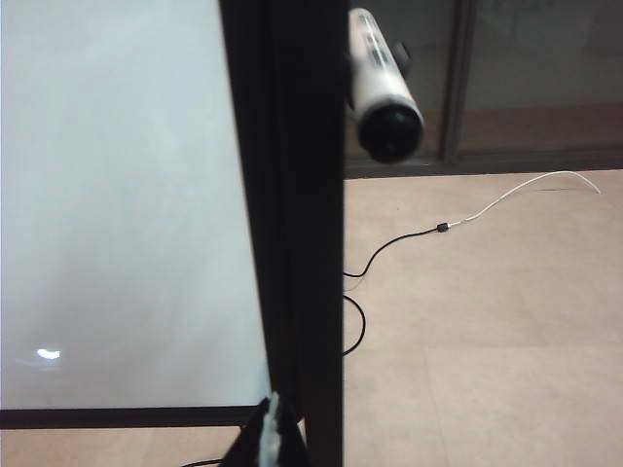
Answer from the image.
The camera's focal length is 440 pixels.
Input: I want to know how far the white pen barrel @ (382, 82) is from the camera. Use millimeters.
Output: The depth is 115 mm.
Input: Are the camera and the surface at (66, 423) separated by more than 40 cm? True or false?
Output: False
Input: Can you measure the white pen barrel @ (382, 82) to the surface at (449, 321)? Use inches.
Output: About 46.6 in.
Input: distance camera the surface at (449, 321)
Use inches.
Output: It's 47.7 in away.
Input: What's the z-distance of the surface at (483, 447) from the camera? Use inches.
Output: It's 36.1 in away.
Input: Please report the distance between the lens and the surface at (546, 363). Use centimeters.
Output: The depth is 108.6 cm.
